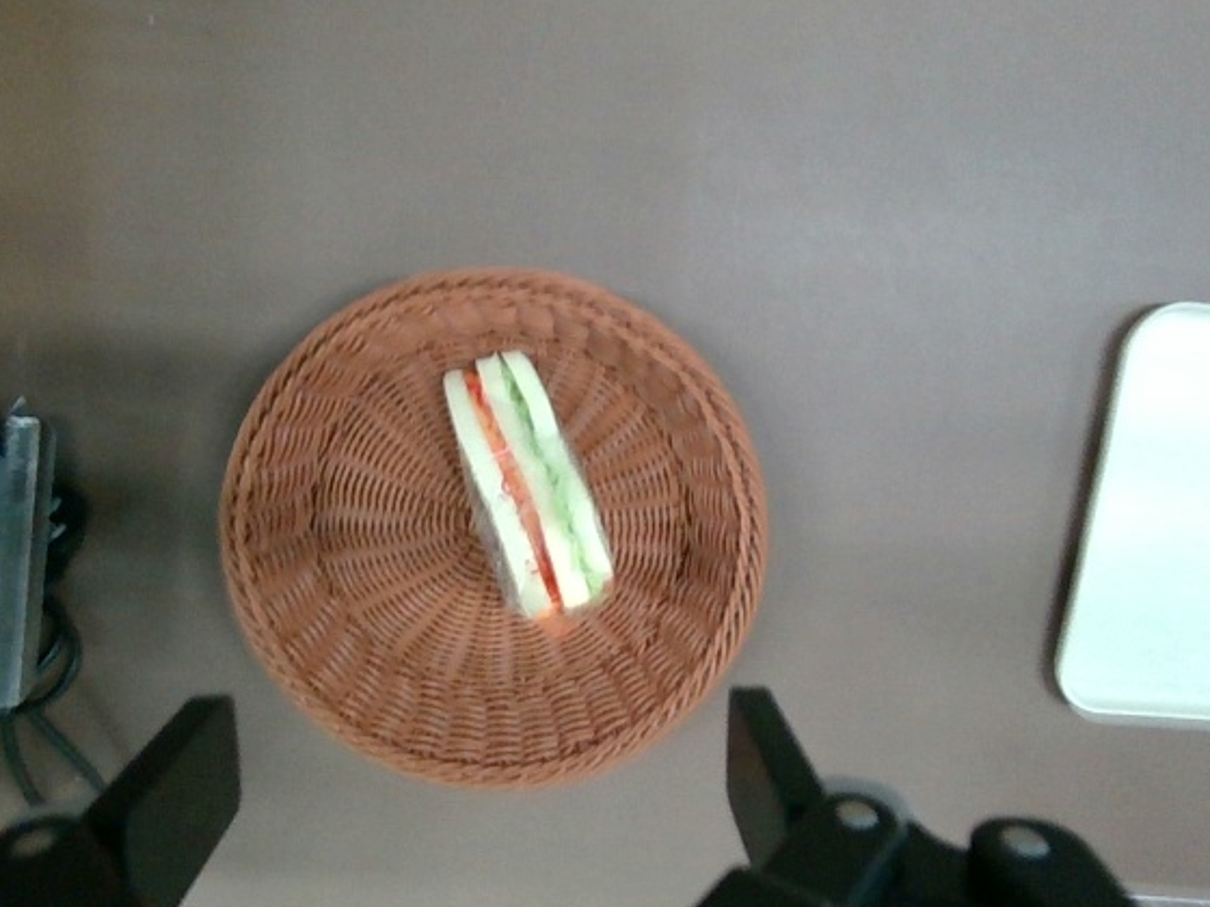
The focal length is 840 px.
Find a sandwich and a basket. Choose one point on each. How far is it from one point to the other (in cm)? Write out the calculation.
Sandwich: pixel (528, 482), depth ≈ 40.8 cm
Basket: pixel (338, 545), depth ≈ 49.1 cm
Offset across the image ≈ 12.6 cm
Depth offset = 49.1 - 40.8 = 8.3 cm
Total distance = sqrt(offset across the image^2 + depth offset^2) = sqrt(12.6^2 + 8.3^2) = 15.1 cm
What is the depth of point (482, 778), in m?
0.475
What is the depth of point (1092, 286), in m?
0.496
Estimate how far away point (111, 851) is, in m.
0.106
